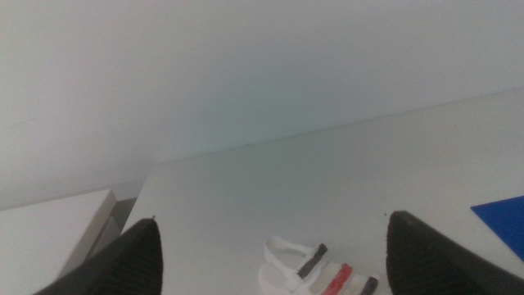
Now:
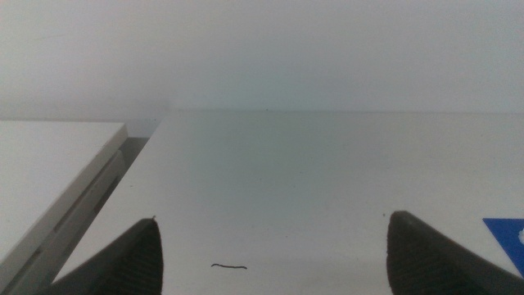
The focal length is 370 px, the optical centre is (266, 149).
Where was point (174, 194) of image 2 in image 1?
[168, 250]
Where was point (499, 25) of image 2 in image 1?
[446, 18]
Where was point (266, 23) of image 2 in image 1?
[227, 64]
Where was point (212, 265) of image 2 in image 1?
out of view
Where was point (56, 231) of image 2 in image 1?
out of view
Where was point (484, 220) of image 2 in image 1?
[472, 208]
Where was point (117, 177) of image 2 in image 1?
hidden
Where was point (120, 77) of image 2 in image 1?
[99, 144]
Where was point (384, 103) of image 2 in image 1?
[357, 114]
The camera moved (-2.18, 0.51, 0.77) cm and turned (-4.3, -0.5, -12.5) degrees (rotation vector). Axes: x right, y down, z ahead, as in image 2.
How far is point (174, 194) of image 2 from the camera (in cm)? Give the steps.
Match in image 1: (168, 250)
Lens distortion: small
Corrected for the turn = (168, 250) rotated by (4.3, 0.5, 12.5) degrees = (157, 198)
Parallax in x = 157 − 174 = -17 px
Pixels from centre = 157 − 266 = -109 px
Depth = (focal length × move right − pixels from centre × move ahead) ÷ parallax = (370 × (-2.18) − (-109) × 0.77) ÷ (-17) = (-806.6 − (-83.93)) ÷ (-17) = -722.67 ÷ (-17) = 42.5 cm
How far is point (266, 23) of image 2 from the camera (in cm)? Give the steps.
Match in image 1: (227, 64)
Lens distortion: small
Corrected for the turn = (227, 64) rotated by (4.3, 0.5, 12.5) degrees = (252, 28)
Parallax in x = 252 − 266 = -14 px
Pixels from centre = 252 − 266 = -14 px
Depth = (focal length × move right − pixels from centre × move ahead) ÷ parallax = (370 × (-2.18) − (-14) × 0.77) ÷ (-14) = (-806.6 − (-10.78)) ÷ (-14) = -795.82 ÷ (-14) = 56.8 cm
